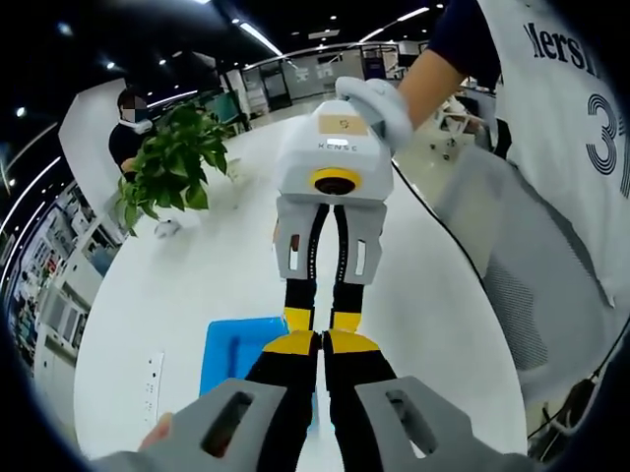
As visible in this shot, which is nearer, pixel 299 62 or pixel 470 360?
pixel 470 360

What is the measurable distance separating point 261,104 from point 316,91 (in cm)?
173.6

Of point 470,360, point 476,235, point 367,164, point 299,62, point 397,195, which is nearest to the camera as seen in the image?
point 367,164

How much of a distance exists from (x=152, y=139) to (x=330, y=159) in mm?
592

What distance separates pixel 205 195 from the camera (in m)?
0.454

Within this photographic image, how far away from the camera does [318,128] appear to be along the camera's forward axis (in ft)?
0.323

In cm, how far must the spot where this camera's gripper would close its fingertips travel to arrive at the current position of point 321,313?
18.2

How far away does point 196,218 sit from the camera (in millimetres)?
587

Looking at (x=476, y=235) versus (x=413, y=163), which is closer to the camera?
(x=476, y=235)

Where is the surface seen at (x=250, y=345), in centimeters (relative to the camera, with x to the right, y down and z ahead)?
(-10.1, 16.3, 26.6)

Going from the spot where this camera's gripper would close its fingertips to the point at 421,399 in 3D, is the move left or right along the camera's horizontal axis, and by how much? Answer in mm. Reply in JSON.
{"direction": "right", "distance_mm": 28}

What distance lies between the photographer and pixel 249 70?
14.598 feet

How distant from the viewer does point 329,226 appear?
0.422 metres

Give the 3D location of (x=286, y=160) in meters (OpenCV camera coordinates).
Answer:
(-0.016, -0.040, 0.103)

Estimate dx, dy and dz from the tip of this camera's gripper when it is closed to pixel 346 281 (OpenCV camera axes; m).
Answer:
(0.018, -0.025, 0.034)

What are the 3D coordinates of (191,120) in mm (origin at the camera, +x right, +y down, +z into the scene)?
(-335, -307, 408)

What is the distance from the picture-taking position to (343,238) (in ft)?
0.522

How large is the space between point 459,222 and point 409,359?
26.3cm

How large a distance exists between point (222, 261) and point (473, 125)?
8.091ft

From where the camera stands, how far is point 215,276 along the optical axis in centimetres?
38.7

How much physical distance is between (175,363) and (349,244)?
367 millimetres

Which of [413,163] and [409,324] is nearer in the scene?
[409,324]

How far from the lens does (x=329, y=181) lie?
108mm

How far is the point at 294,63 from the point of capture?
4.441 meters

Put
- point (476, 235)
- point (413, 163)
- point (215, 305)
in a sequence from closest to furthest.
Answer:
1. point (476, 235)
2. point (215, 305)
3. point (413, 163)

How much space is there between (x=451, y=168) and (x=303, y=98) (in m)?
5.236

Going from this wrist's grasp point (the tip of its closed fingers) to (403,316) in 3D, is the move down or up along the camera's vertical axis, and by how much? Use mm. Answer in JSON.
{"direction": "down", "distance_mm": 52}
